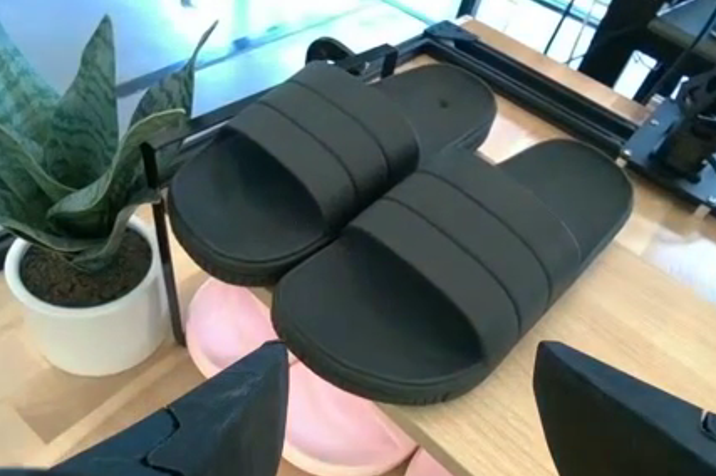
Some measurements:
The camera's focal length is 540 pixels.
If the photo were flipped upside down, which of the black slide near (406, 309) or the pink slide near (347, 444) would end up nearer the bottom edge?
the black slide
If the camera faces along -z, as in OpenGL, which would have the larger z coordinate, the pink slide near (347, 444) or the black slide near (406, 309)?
the black slide
